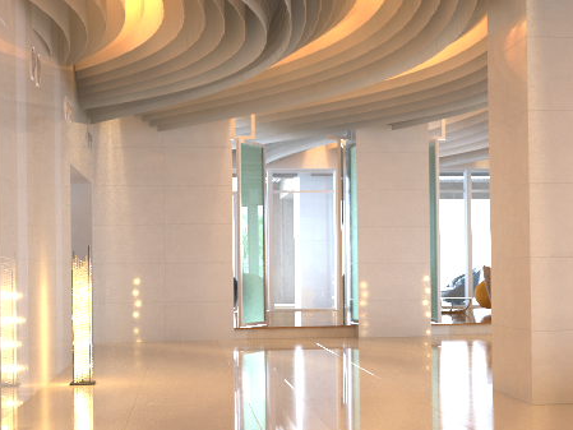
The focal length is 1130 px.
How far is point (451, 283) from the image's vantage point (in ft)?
88.5

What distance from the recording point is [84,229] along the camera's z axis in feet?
60.2

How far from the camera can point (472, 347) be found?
16.3m

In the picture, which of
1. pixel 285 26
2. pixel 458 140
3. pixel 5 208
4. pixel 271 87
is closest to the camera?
pixel 5 208

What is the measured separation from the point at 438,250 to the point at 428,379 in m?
7.89

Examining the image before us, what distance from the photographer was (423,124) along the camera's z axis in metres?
19.3

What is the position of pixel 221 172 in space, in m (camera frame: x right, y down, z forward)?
(-1.09, -0.70, 19.19)

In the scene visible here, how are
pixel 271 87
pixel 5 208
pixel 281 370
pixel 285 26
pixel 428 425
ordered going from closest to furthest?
pixel 428 425
pixel 5 208
pixel 285 26
pixel 281 370
pixel 271 87

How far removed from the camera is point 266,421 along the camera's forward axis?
8.71 m

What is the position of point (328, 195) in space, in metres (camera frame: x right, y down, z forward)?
(1.00, -0.45, 26.81)

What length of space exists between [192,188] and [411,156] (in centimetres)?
375

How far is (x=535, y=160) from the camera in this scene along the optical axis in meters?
9.55

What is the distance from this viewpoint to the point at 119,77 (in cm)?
1522

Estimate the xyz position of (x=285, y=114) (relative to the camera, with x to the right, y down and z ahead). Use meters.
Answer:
(-0.02, -1.72, 19.49)

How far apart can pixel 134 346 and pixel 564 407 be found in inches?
384

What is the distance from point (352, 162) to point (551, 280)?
10179 mm

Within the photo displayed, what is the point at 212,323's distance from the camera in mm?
19060

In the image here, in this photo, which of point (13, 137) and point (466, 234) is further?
point (466, 234)

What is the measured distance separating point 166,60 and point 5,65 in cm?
457

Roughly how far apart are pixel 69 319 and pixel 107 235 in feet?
14.9

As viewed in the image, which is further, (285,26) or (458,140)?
(458,140)

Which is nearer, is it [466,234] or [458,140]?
[458,140]

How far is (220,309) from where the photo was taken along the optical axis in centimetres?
1907
